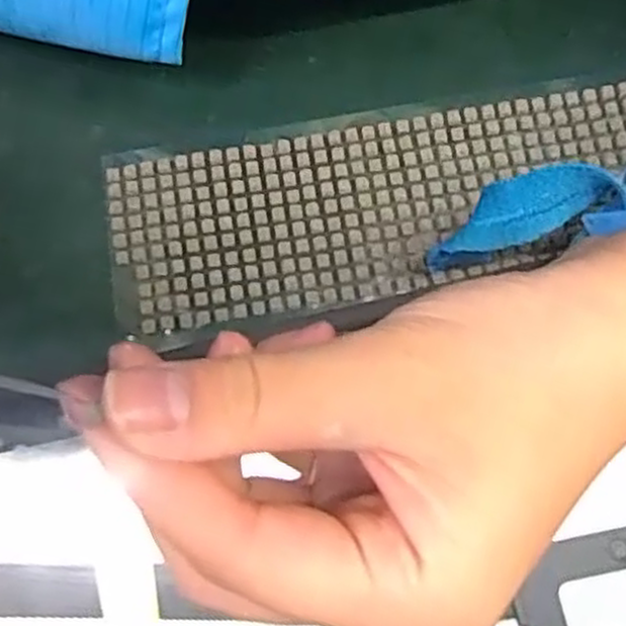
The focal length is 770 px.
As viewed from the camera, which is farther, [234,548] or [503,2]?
[503,2]

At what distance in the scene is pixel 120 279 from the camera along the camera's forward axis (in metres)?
0.252

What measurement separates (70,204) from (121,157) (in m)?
0.024

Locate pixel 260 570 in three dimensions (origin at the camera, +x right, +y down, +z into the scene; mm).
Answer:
(-10, 44, 141)

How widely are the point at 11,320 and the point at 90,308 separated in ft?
0.082

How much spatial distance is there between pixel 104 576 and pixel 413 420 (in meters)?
0.114

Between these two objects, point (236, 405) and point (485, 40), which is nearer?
point (236, 405)

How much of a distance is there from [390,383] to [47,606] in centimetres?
12.8

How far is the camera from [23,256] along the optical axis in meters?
0.251

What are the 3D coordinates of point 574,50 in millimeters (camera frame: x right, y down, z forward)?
(92, -93, 267)

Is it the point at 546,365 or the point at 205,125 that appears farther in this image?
the point at 205,125

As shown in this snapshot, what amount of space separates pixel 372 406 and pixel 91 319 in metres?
0.134

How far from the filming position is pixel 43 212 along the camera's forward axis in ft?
0.835

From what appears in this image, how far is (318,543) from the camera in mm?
146

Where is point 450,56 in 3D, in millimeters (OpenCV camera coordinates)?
(48, -91, 264)

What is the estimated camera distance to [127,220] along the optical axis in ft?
0.831

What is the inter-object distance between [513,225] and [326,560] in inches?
4.35

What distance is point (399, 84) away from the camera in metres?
0.263

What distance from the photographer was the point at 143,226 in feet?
0.830

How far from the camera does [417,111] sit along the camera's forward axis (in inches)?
10.26

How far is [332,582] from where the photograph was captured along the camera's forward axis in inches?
5.63
